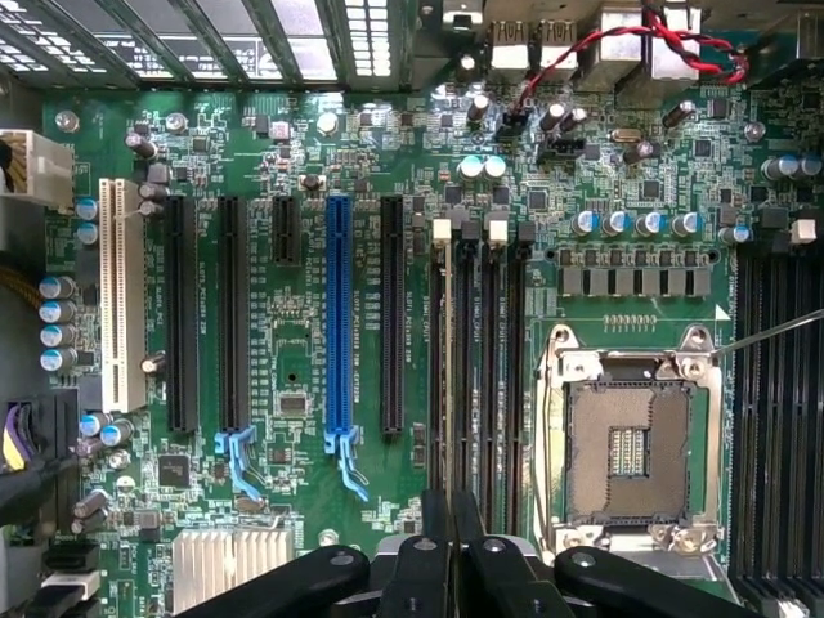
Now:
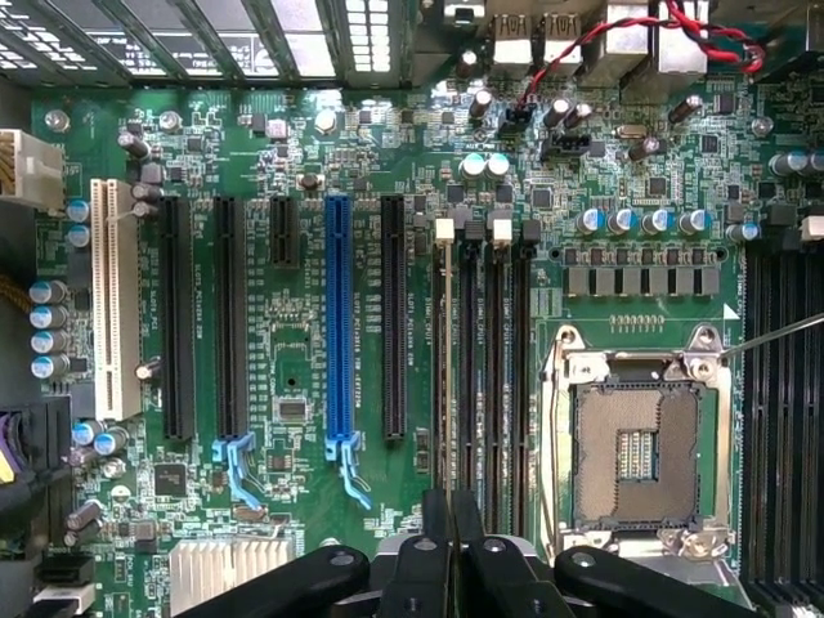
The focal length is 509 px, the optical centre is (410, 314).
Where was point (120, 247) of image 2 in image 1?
[127, 245]
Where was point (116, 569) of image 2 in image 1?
[121, 557]
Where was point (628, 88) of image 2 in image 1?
[623, 93]
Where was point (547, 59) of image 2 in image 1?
[544, 65]
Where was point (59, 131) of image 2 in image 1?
[69, 132]
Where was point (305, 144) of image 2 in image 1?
[308, 146]
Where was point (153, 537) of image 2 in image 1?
[157, 526]
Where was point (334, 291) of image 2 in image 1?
[334, 289]
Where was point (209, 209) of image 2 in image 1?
[213, 208]
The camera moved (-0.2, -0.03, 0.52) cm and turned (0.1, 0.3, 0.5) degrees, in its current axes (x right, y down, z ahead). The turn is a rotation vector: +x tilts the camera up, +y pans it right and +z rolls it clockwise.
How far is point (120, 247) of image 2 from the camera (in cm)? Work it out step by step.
Match in image 1: (127, 245)
Lens distortion: small
With the camera's turn undone = (127, 245) rotated by (-0.1, -0.3, -0.5) degrees = (123, 248)
Shift in x = 123 - 120 = 3 px, too small to triangulate
Estimated depth ≈ 18.1 cm
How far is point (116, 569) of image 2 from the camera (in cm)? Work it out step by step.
Match in image 1: (121, 557)
Lens distortion: small
With the camera's turn undone = (121, 557) rotated by (-0.1, -0.3, -0.5) degrees = (119, 561)
Shift in y = 561 - 569 = -8 px, too small to triangulate
Estimated depth ≈ 19.7 cm
